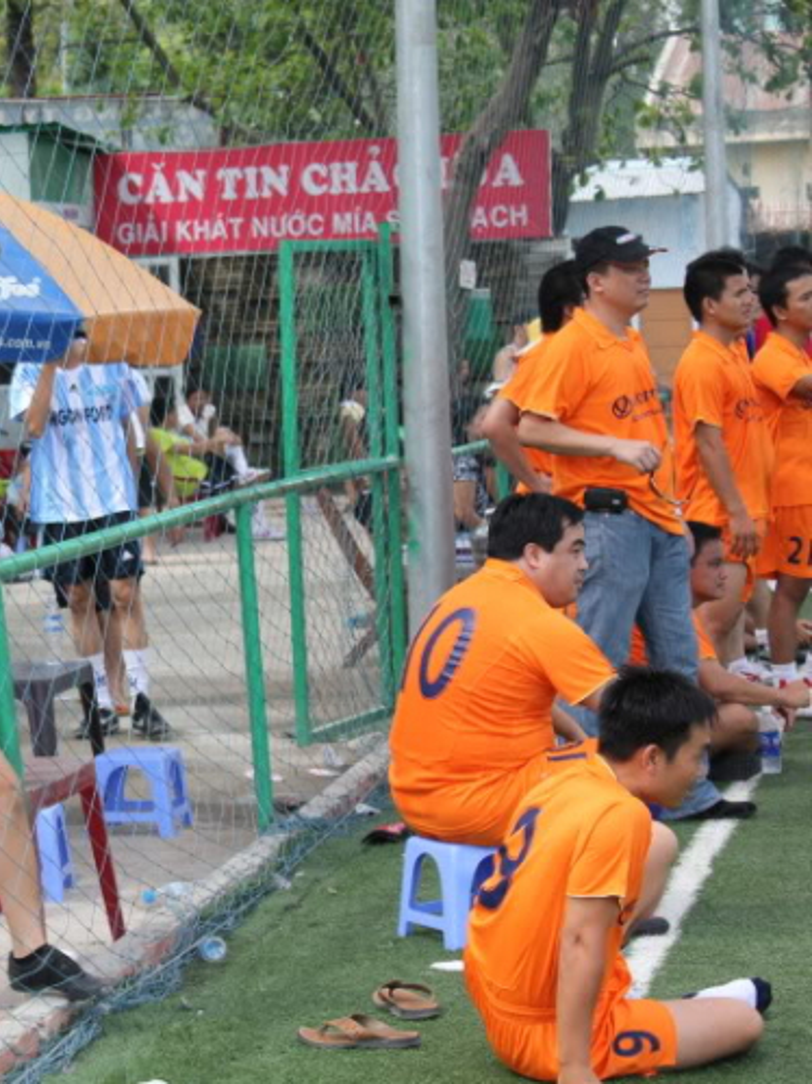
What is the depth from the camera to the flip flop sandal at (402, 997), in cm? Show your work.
Edge pixels: (371, 997), (441, 1008)
Real size across the view ~ 17.7 cm
Apparent size = sqrt((441 - 371)**2 + (1008 - 997)**2) = 71 px
Focal length ~ 4030 px
Depth = focal length * real size / apparent size = 4030 * 17.7 / 71 = 1004.7 cm
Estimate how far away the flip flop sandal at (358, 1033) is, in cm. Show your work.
Edge pixels: (297, 1031), (418, 1031)
Real size across the view ~ 29.2 cm
Apparent size = 418 - 297 = 121 px
Depth = focal length * real size / apparent size = 4030 * 29.2 / 121 = 972.5 cm
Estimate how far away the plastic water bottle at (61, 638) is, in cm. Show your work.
Edge pixels: (54, 609), (65, 661)
Real size across the view ~ 31.1 cm
Apparent size = sqrt((65 - 54)**2 + (661 - 609)**2) = 53 px
Depth = focal length * real size / apparent size = 4030 * 31.1 / 53 = 2364.8 cm
